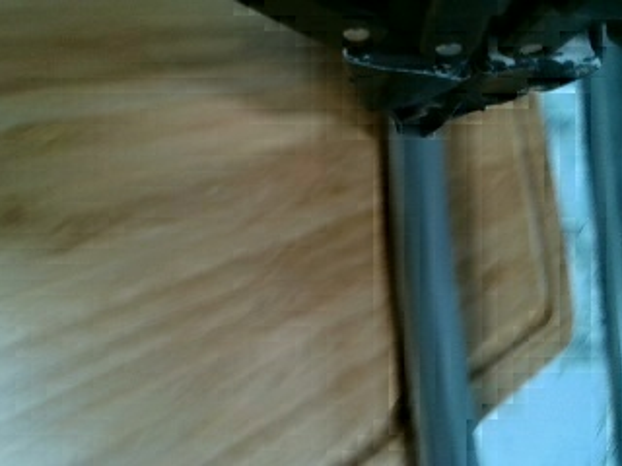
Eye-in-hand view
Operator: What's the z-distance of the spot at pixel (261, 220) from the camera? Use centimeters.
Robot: 16.9 centimeters
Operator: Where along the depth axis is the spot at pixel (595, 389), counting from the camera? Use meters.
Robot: 0.302 meters
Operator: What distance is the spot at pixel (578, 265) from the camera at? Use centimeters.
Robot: 30.4 centimeters
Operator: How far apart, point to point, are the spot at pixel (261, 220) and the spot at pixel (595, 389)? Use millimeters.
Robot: 221 millimeters
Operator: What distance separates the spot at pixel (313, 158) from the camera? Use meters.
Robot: 0.183 meters
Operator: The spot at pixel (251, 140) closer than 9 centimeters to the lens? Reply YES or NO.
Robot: NO
